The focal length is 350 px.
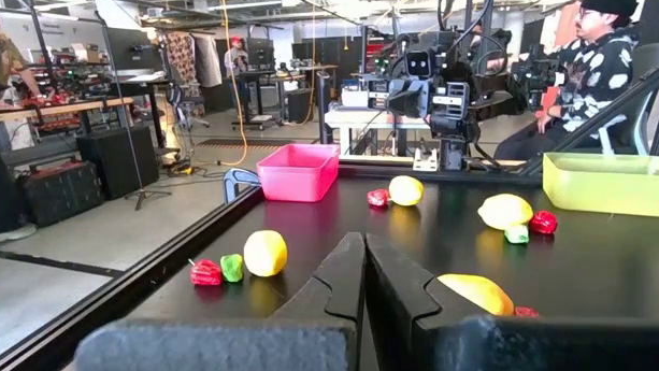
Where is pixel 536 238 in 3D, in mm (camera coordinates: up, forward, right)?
(-74, 479, 291)

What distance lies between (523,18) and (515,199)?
3.941 metres

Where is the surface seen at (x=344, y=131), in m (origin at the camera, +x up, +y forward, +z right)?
(0.286, 1.864, 0.081)

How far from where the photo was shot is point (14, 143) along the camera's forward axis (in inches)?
116.51

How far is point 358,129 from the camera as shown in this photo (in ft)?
6.065

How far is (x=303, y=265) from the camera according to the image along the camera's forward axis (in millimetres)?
445

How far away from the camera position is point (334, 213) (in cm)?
59.2

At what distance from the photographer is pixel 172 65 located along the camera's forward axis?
4.244 m

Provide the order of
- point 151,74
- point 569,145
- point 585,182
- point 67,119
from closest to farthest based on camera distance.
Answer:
point 585,182, point 569,145, point 67,119, point 151,74

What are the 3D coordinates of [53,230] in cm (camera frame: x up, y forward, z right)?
(-33.8, 259.8, -206.2)

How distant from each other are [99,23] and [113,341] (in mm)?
4412

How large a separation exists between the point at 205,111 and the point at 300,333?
5.646m

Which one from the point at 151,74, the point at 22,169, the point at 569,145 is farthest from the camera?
the point at 151,74

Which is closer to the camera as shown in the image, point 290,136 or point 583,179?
point 583,179

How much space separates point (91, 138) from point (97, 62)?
0.952 meters

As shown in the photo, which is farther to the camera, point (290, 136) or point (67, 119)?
point (290, 136)

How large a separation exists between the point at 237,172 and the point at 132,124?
3.911 meters

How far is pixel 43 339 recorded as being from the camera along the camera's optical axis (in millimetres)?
315

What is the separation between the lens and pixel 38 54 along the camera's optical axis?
10.714ft

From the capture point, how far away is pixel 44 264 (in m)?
2.137

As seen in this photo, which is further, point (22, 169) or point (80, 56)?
point (80, 56)

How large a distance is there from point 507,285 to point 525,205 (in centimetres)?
15.7

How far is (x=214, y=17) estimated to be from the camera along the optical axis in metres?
4.733
